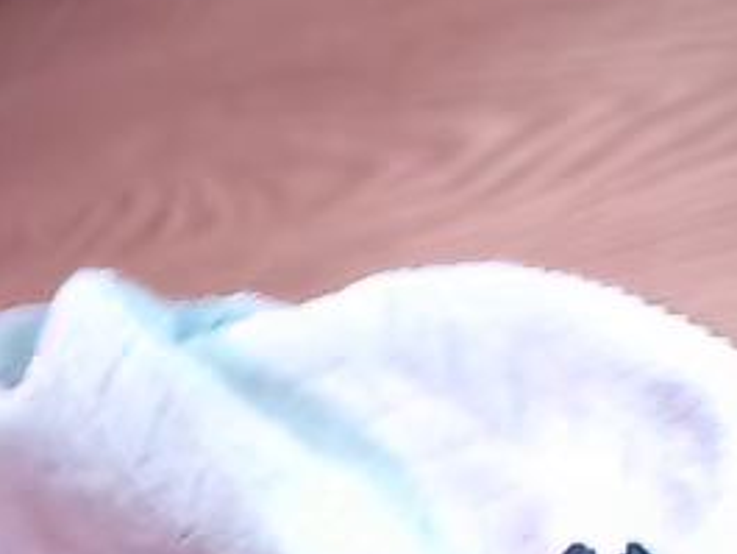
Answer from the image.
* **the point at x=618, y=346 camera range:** 0.264 metres
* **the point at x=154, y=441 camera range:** 0.283 metres
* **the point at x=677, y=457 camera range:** 0.246 metres
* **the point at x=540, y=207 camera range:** 0.330 metres
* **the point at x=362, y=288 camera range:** 0.303 metres
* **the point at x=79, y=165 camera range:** 0.537 metres
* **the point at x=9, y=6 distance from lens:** 0.706 metres
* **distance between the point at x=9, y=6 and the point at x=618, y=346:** 0.524 metres
